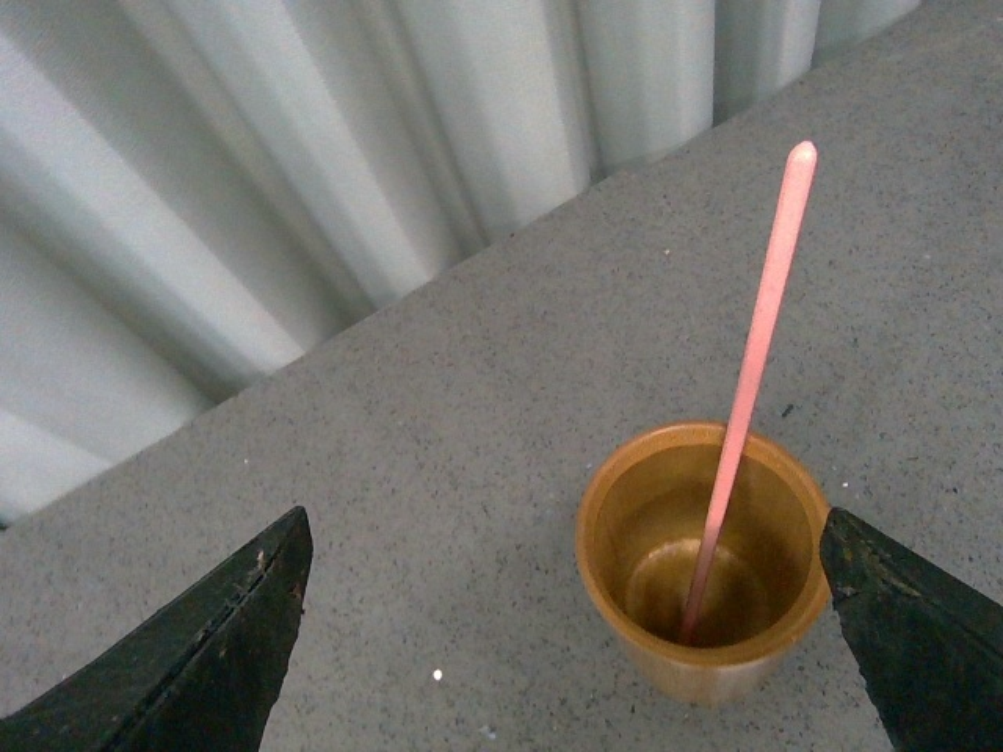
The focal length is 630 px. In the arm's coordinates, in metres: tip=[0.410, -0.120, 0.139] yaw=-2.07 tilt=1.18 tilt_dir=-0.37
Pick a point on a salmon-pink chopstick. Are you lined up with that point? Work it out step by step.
Salmon-pink chopstick: pixel (800, 173)
Where the gripper would land, going straight down: (670, 731)
Gap right in the picture ≈ 0.066 m
Gap up in the picture ≈ 0.104 m
Picture right, in the arm's axes = (cos(yaw), sin(yaw)) = (cos(-2.07), sin(-2.07)) = (-0.479, -0.878)
Picture up, in the arm's axes = (-sin(yaw), cos(yaw)) = (0.878, -0.479)
Move = gap right * picture right + gap up * picture up = 0.066 * (-0.479, -0.878) + 0.104 * (0.878, -0.479) = (0.060, -0.108) m
Goal = tip + move = (0.410, -0.120) + (0.060, -0.108) = (0.470, -0.228) m
Distance to move = sqrt(0.060^2 + (-0.108)^2) = 0.124 m
Lined up (within 0.02 m)? 0.124 >= 0.02, so no
